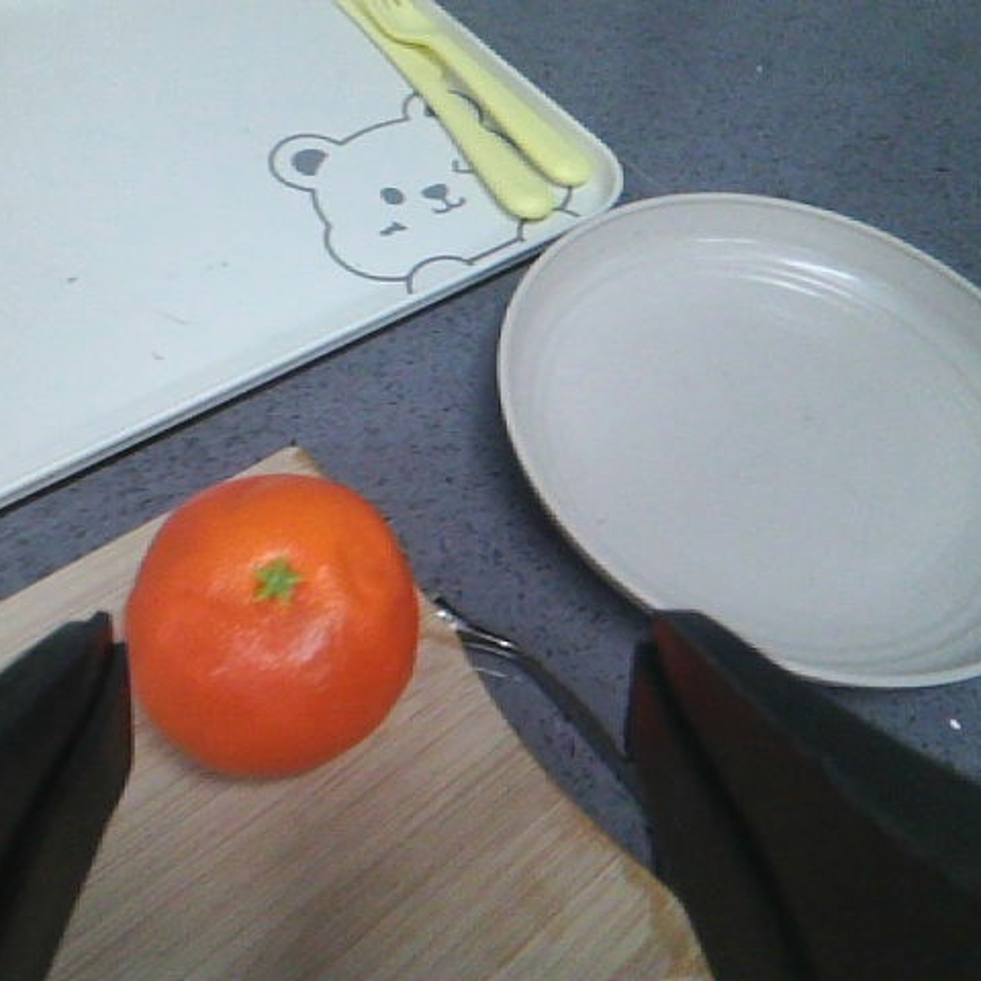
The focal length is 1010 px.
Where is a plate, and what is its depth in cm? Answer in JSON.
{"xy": [769, 409], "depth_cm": 35.6}
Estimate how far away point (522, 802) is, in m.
0.25
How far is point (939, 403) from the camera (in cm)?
36.5
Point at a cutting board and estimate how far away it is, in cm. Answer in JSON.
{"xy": [105, 213], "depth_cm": 37.8}
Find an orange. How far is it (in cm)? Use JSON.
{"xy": [272, 618], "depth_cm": 22.1}
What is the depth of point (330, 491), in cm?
24.4
